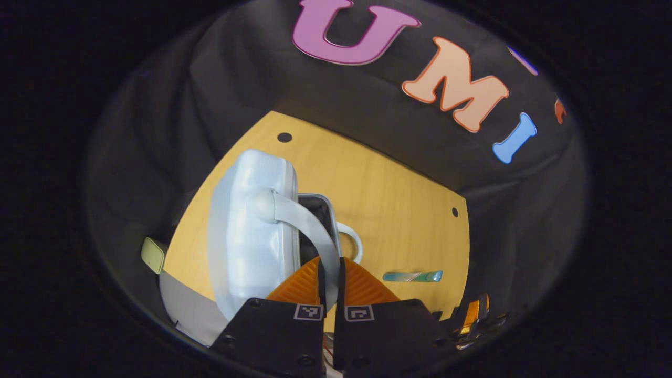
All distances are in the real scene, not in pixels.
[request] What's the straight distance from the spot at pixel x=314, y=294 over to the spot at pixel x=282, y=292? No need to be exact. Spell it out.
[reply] twenty millimetres
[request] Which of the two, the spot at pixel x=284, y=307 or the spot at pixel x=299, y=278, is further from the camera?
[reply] the spot at pixel x=299, y=278
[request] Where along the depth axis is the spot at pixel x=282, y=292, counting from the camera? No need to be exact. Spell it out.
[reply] eighty-five millimetres
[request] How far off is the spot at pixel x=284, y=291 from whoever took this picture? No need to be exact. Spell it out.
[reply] eighty-six millimetres
